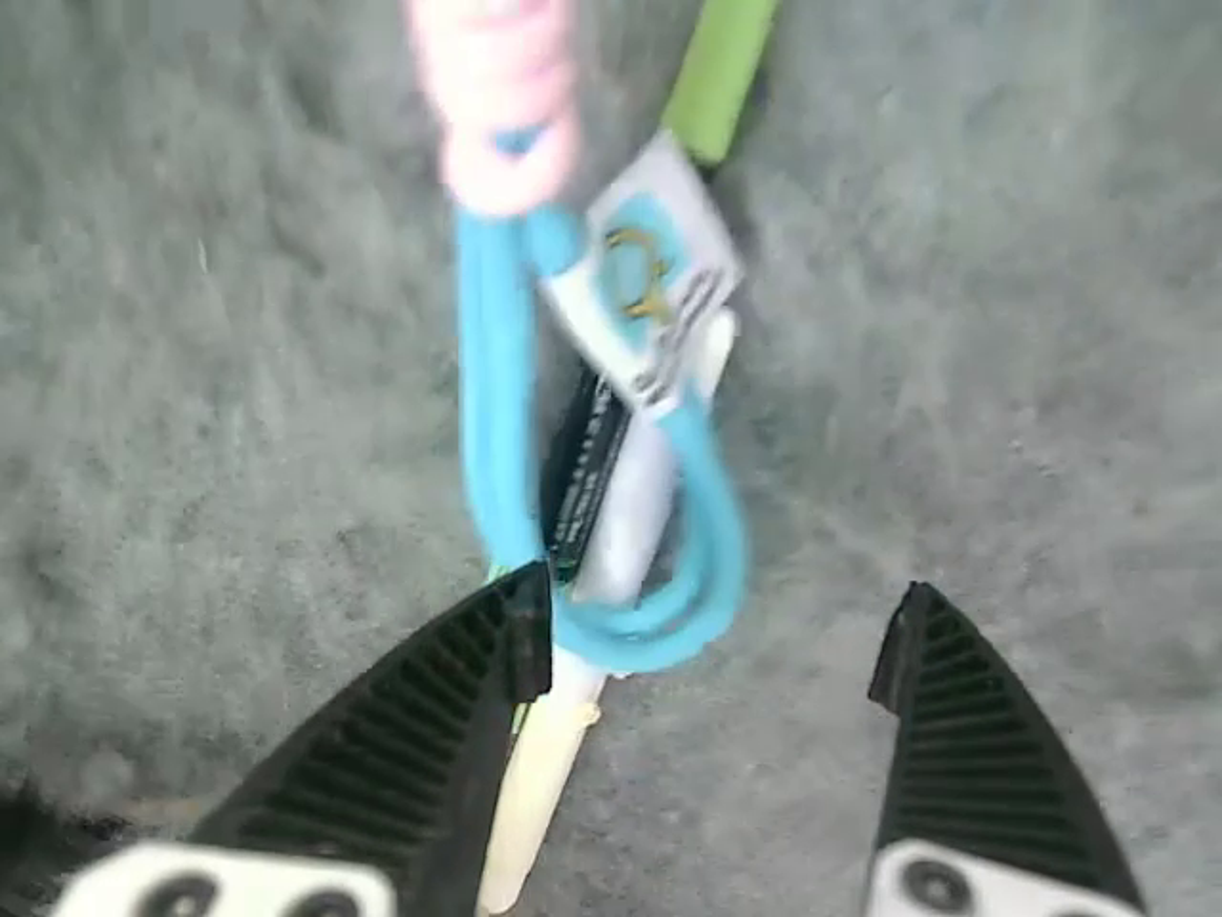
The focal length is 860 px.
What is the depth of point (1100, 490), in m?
0.154
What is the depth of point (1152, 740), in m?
0.177
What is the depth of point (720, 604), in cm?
15.1
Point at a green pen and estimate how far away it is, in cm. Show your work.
Location: (726, 58)
Opposite edges: (682, 63), (750, 87)
Size in the image = √((750 - 682)² + (87 - 63)²) = 72 px
Actual size ≈ 1.0 cm
Depth = focal length · actual size / size in the image = 860 · 1.0 / 72 = 11.9 cm
